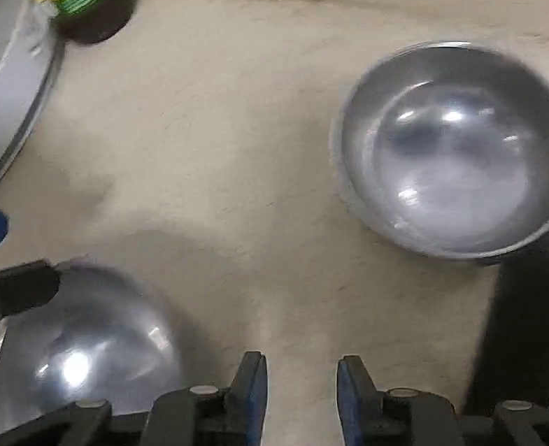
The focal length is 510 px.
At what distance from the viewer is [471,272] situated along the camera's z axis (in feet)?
0.82

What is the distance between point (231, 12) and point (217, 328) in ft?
0.78

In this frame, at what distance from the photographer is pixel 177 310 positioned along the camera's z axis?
0.28 metres

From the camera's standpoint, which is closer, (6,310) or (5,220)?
(6,310)

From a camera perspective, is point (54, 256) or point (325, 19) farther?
point (325, 19)

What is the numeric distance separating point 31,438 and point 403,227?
19.1cm

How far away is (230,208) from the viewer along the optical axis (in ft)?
0.98

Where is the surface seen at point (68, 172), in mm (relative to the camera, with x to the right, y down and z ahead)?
(-144, -36, 343)

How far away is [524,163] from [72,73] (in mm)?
338

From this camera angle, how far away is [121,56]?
0.38m

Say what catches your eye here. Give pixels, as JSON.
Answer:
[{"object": "big shiny metal bowl", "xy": [84, 355]}]

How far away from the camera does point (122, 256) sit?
30.3 centimetres

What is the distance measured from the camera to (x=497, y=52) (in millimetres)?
226

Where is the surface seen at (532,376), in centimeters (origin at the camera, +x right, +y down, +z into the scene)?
(12.0, 7.1, 21.5)

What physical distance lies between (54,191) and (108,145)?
4.9 centimetres

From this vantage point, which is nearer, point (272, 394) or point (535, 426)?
point (535, 426)

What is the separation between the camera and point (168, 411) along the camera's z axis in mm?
87

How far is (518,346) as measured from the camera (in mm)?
222
